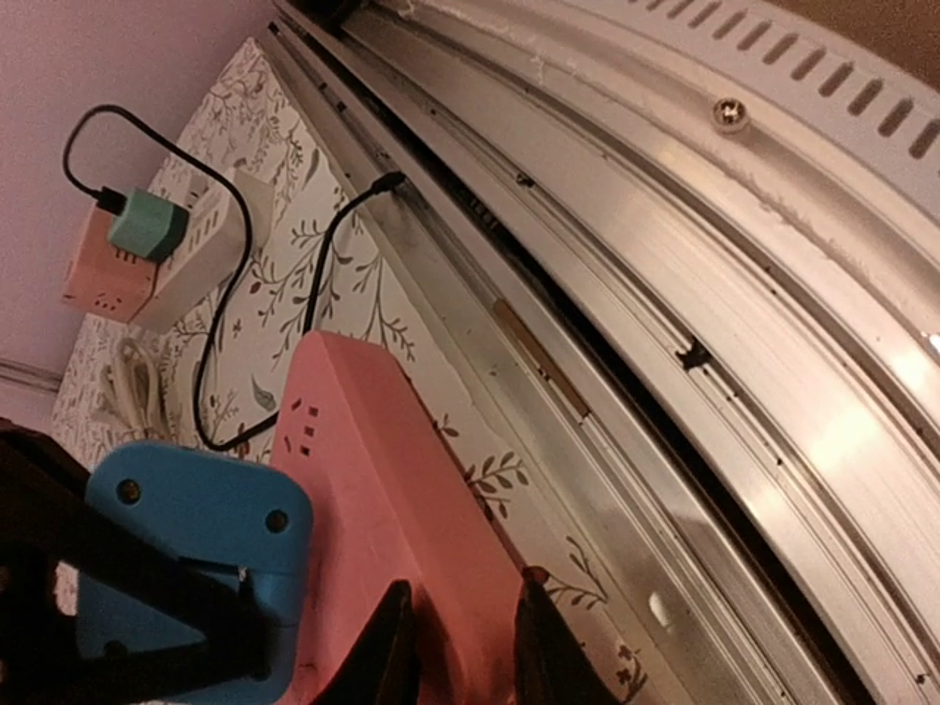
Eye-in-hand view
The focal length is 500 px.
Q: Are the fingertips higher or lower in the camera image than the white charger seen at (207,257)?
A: lower
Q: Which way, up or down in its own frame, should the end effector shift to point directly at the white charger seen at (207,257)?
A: up
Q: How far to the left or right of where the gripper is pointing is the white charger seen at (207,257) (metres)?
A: left by 0.156 m
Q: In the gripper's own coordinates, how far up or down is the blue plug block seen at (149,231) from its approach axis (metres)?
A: up by 0.039 m
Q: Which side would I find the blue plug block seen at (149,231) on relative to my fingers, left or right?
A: left
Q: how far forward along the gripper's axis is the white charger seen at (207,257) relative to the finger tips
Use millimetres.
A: 206 mm
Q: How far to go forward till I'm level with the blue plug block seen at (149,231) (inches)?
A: 8.4 in
